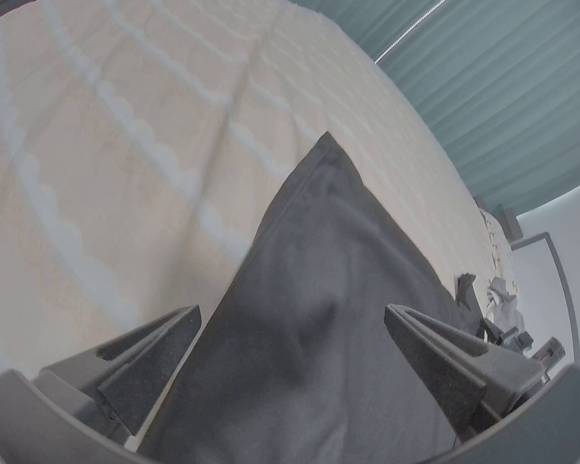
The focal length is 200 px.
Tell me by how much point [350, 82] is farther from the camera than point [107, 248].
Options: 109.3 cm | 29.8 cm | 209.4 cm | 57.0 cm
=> 29.8 cm
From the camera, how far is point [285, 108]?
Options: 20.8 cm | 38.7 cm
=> 20.8 cm
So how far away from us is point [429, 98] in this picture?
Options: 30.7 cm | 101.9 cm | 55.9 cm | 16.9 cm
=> 101.9 cm
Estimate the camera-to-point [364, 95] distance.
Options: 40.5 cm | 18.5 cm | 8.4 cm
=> 40.5 cm
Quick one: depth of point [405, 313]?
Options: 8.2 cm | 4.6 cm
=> 8.2 cm
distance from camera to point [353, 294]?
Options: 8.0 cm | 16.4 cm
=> 16.4 cm
